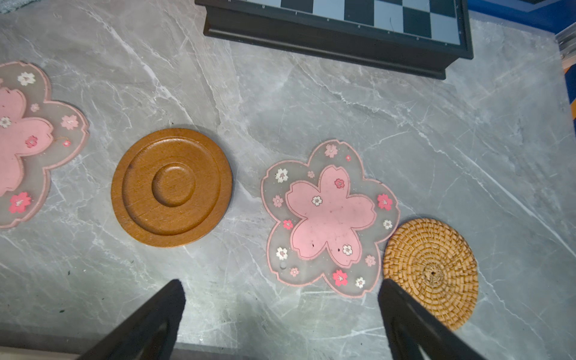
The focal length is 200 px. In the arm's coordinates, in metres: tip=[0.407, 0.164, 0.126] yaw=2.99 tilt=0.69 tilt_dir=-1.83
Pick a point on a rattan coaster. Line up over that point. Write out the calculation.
Rattan coaster: pixel (431, 271)
Where the gripper would land: (268, 254)
Offset right in the image ≈ 0.173 m
Offset up in the image ≈ -0.019 m
Image right, in the arm's axes = (cos(yaw), sin(yaw)) = (cos(2.99), sin(2.99)) = (-0.989, 0.151)
Image up, in the arm's axes = (-sin(yaw), cos(yaw)) = (-0.151, -0.989)
Move = offset right × image right + offset up × image up = 0.173 × (-0.989, 0.151) + (-0.019) × (-0.151, -0.989) = (-0.168, 0.045) m
Target = tip + move = (0.407, 0.164) + (-0.168, 0.045) = (0.239, 0.209) m
Length of the move = √((-0.168)² + 0.045²) = 0.174 m
Lined up to begin with (within 0.02 m)? 0.174 ≥ 0.02, so no
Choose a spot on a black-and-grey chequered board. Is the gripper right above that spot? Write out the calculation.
Black-and-grey chequered board: pixel (342, 18)
Where the gripper would land: (268, 254)
Offset right in the image ≈ 0.077 m
Offset up in the image ≈ 0.235 m
Image right, in the arm's axes = (cos(yaw), sin(yaw)) = (cos(2.99), sin(2.99)) = (-0.989, 0.151)
Image up, in the arm's axes = (-sin(yaw), cos(yaw)) = (-0.151, -0.989)
Move = offset right × image right + offset up × image up = 0.077 × (-0.989, 0.151) + 0.235 × (-0.151, -0.989) = (-0.112, -0.221) m
Target = tip + move = (0.407, 0.164) + (-0.112, -0.221) = (0.295, -0.057) m
Length of the move = √((-0.112)² + (-0.221)²) = 0.248 m
Lined up (within 0.02 m)? 0.248 ≥ 0.02, so no
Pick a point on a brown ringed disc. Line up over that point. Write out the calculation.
Brown ringed disc: pixel (172, 186)
Where the gripper would land: (268, 254)
Offset right in the image ≈ -0.096 m
Offset up in the image ≈ 0.061 m
Image right, in the arm's axes = (cos(yaw), sin(yaw)) = (cos(2.99), sin(2.99)) = (-0.989, 0.151)
Image up, in the arm's axes = (-sin(yaw), cos(yaw)) = (-0.151, -0.989)
Move = offset right × image right + offset up × image up = -0.096 × (-0.989, 0.151) + 0.061 × (-0.151, -0.989) = (0.086, -0.075) m
Target = tip + move = (0.407, 0.164) + (0.086, -0.075) = (0.493, 0.089) m
Length of the move = √(0.086² + (-0.075)²) = 0.114 m
Lined up to begin with (within 0.02 m)? 0.114 ≥ 0.02, so no
